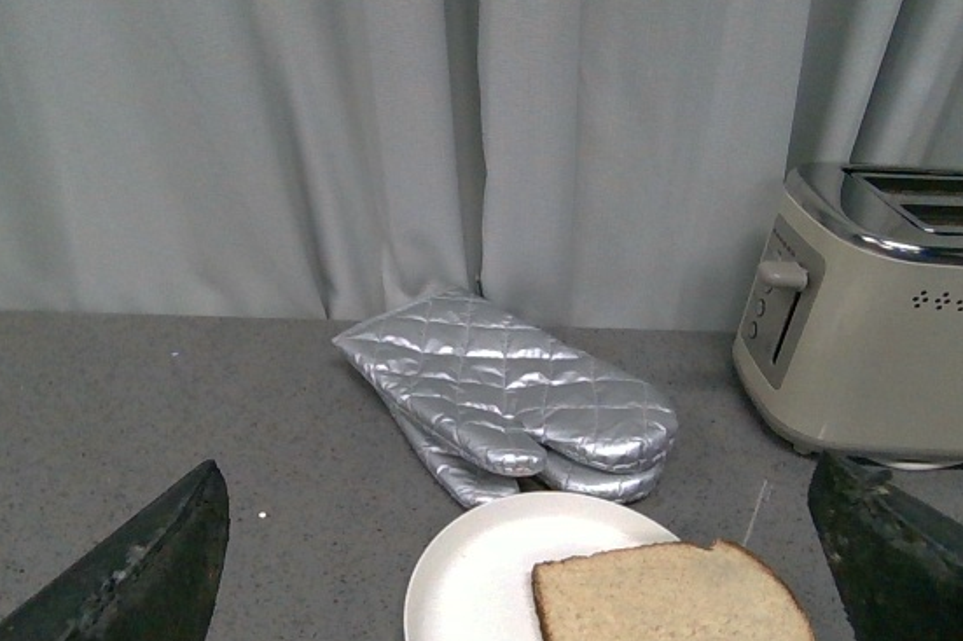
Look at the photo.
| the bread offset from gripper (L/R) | Right: 11.1 centimetres |
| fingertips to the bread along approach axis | 16.9 centimetres |
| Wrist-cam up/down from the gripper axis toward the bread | Down |
